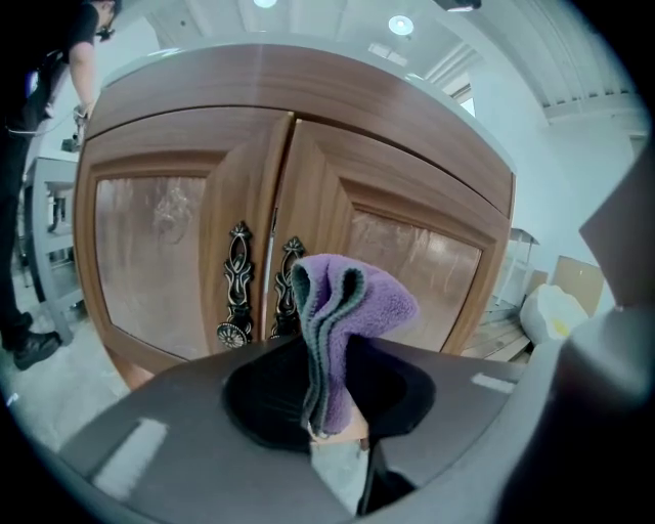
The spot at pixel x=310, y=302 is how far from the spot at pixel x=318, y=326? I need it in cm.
1.5
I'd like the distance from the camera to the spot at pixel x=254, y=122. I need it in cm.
8.1
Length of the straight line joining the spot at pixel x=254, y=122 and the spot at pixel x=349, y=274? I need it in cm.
12.3
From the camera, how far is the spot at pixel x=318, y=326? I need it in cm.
8.5
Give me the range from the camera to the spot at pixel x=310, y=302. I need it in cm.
9.1
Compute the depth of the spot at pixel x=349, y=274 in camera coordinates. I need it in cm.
9.0
